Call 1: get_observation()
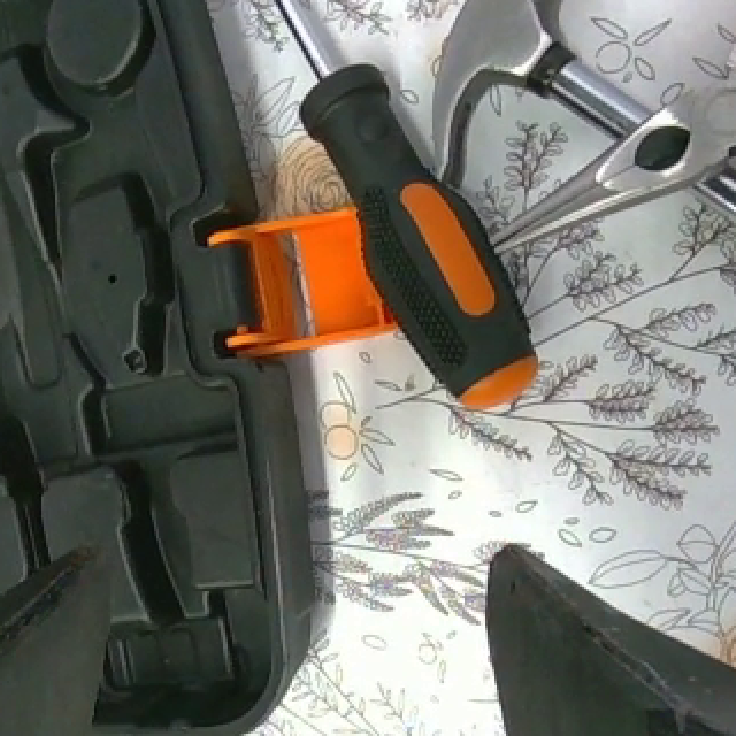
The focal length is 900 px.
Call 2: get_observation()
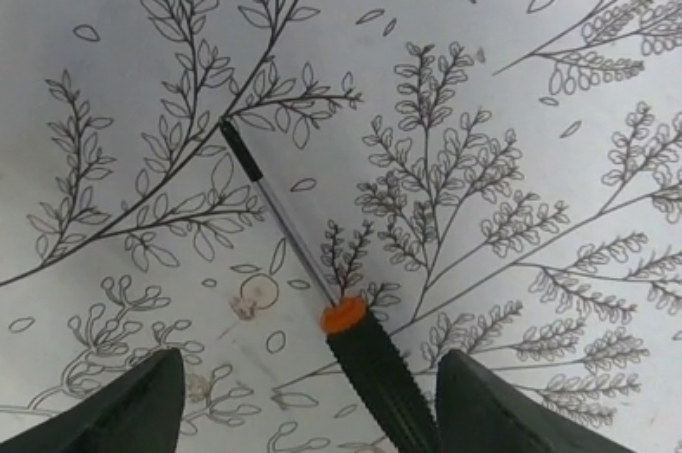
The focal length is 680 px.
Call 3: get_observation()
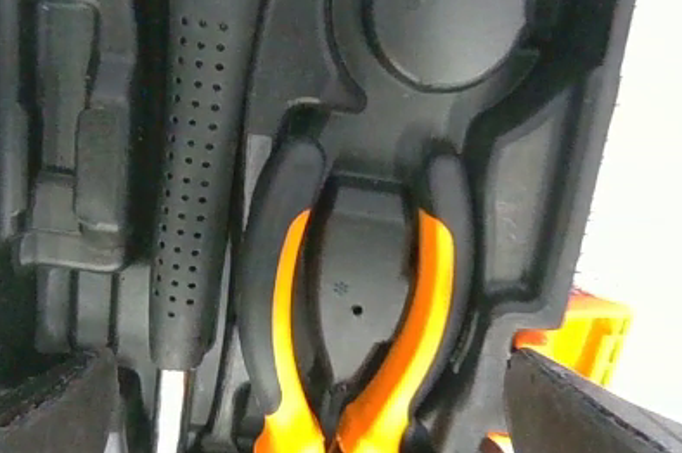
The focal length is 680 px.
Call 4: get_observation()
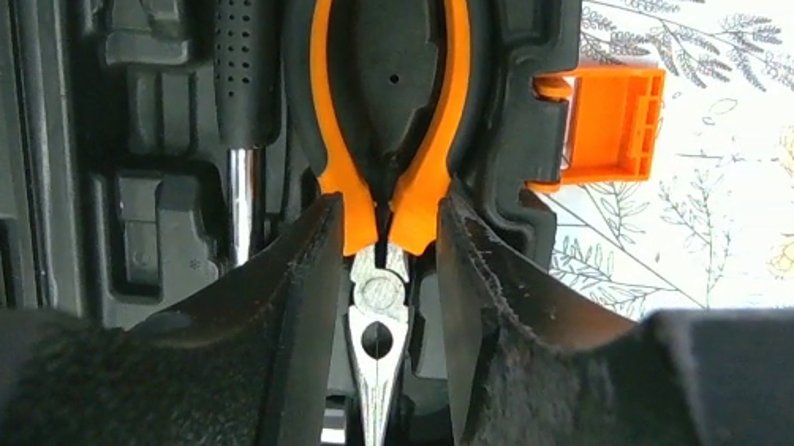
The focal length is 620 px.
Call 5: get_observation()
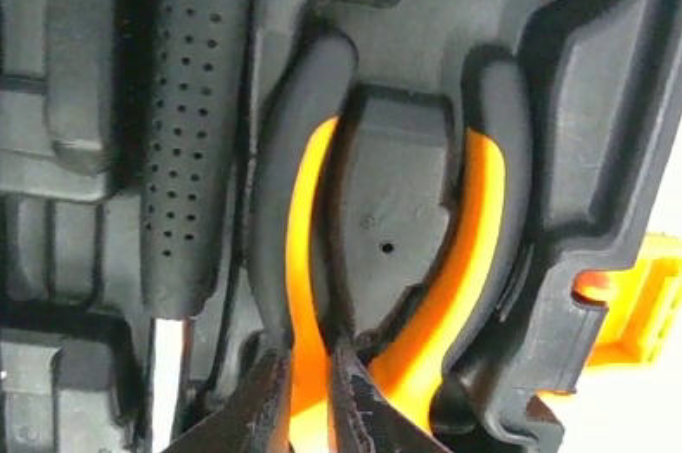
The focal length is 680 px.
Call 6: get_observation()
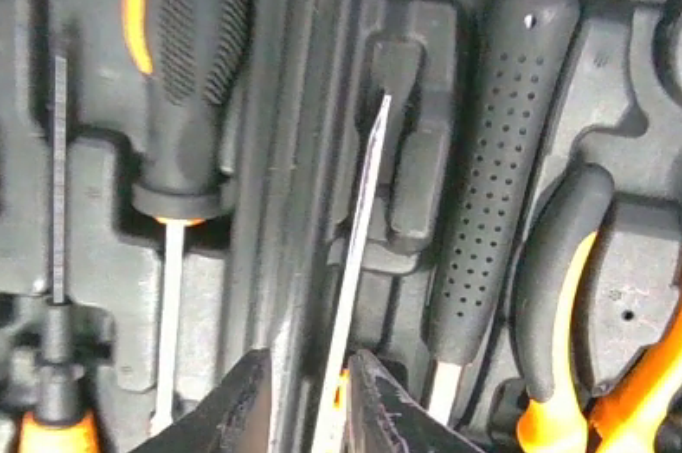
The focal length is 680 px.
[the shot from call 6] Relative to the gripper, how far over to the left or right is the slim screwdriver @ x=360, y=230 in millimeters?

In the left-right direction, the slim screwdriver @ x=360, y=230 is displaced from the claw by 14 millimeters right.

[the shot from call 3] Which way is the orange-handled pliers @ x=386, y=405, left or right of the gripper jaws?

With the gripper as reference, the orange-handled pliers @ x=386, y=405 sits to the right.

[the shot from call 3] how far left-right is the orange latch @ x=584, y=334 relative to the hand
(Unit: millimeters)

The off-center distance of the orange latch @ x=584, y=334 from the gripper centerline is 81 millimeters right.

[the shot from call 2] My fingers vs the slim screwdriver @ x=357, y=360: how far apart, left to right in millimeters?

I need to move sideways to line up with the slim screwdriver @ x=357, y=360, and the move is 11 millimeters right.

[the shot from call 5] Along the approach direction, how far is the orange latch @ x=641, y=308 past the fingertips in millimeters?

The gripper's remaining advance to be level with the orange latch @ x=641, y=308 is 25 millimeters.

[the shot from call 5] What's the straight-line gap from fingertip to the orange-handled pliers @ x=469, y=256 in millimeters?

Distance from the claw tips to the orange-handled pliers @ x=469, y=256 is estimated at 43 millimeters.

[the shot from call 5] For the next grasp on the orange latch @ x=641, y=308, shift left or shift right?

Relative to my fingers, the orange latch @ x=641, y=308 is on my right.

